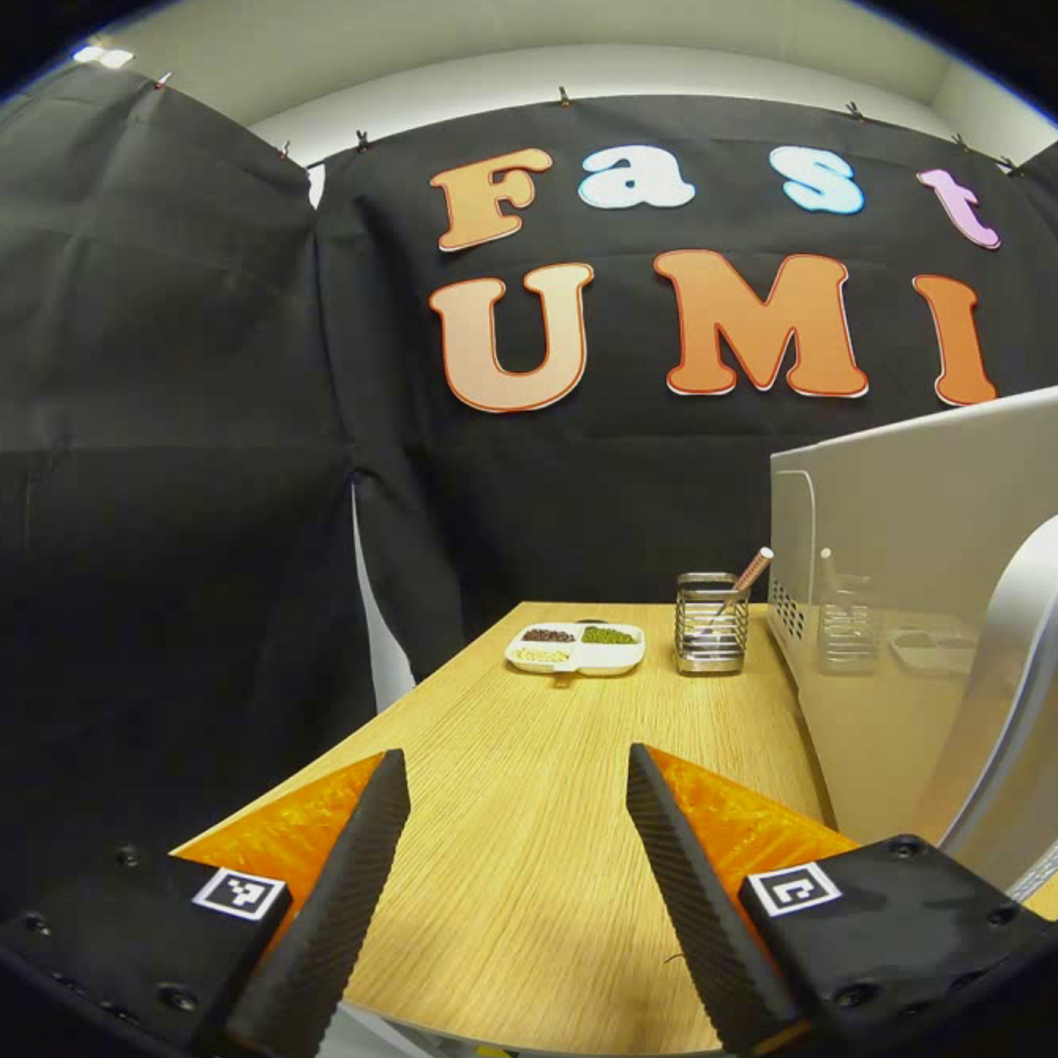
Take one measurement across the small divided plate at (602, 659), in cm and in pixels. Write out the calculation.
True span ≈ 16.6 cm
Edge pixels: (506, 649), (645, 649)
Span in the image = 645 − 506 = 139 px
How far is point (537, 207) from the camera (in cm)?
80.3
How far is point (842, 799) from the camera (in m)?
0.209
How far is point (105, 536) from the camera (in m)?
0.494
